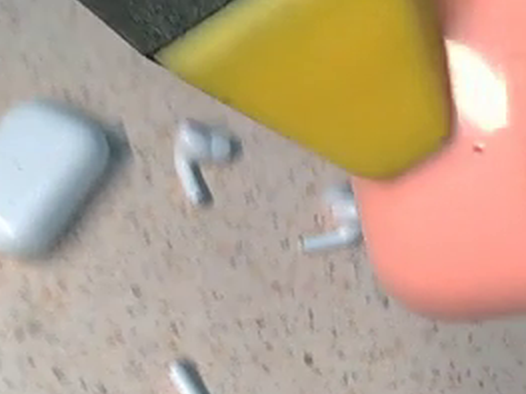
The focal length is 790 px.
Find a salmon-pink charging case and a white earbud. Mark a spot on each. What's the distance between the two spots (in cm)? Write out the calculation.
Salmon-pink charging case: pixel (513, 223), depth ≈ 11.9 cm
White earbud: pixel (199, 143), depth ≈ 31.1 cm
Difference across the image ≈ 9.5 cm
Depth difference = 31.1 − 11.9 = 19.2 cm
Straight-line distance = √(difference across the image² + depth difference²) = √(9.5² + 19.2²) = 21.4 cm
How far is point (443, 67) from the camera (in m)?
0.113
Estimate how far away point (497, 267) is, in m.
0.122
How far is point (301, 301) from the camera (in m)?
0.302
